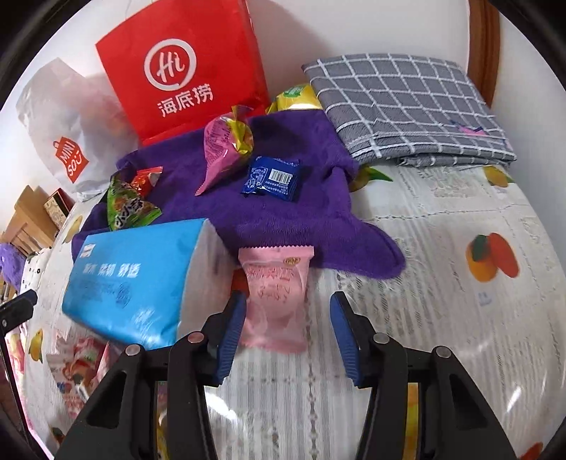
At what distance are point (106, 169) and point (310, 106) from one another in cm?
37.9

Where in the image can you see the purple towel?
(301, 212)

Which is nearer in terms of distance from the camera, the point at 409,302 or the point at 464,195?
the point at 409,302

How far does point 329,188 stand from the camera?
6.85 inches

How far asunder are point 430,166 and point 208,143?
26.6 centimetres

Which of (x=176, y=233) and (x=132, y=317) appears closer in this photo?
(x=132, y=317)

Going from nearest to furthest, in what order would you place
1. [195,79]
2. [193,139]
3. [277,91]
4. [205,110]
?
[195,79] → [205,110] → [193,139] → [277,91]

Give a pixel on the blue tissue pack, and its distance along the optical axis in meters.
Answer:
[134, 280], 0.108 meters

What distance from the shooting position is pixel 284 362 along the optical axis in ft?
0.417

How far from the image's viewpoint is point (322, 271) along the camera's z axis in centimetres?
16.2

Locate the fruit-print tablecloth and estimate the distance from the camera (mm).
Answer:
(442, 248), 154 mm

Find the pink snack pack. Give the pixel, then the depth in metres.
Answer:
(276,301), 0.135 metres

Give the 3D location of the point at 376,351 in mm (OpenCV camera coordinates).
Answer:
(31, 39, 65)

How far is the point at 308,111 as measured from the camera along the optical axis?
0.845 ft

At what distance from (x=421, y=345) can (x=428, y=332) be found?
1.1 centimetres

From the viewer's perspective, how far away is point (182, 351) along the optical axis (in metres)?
0.064

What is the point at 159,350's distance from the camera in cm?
6.7

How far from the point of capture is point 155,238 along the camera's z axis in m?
0.126

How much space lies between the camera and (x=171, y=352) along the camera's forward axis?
0.208 feet

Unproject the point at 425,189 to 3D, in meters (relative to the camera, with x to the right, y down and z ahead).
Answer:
(0.148, -0.055, 0.196)

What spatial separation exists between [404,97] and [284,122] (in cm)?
19.1
